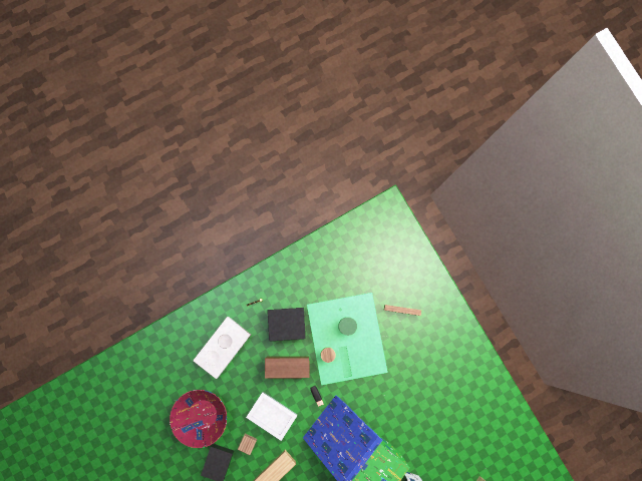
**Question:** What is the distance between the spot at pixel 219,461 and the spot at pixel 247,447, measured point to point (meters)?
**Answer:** 0.053

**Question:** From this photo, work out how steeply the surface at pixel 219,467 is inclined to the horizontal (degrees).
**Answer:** 0

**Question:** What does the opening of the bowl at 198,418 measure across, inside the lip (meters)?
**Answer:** 0.095

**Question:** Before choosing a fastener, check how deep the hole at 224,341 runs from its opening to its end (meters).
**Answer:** 0.012

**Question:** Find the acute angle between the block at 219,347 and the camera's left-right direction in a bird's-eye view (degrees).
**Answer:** 53

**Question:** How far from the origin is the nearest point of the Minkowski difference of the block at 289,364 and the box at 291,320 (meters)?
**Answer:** 0.029

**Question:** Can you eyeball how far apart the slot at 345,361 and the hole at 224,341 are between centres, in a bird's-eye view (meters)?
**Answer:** 0.218

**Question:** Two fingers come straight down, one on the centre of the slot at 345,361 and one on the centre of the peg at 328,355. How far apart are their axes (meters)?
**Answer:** 0.034

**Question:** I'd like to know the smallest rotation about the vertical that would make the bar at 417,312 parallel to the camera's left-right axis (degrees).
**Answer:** 9

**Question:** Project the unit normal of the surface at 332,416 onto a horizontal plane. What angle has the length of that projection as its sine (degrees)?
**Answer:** 58

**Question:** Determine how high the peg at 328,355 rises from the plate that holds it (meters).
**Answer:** 0.024

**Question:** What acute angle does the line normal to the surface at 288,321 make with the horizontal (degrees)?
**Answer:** 90

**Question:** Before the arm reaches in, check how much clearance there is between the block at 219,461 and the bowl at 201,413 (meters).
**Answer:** 0.012

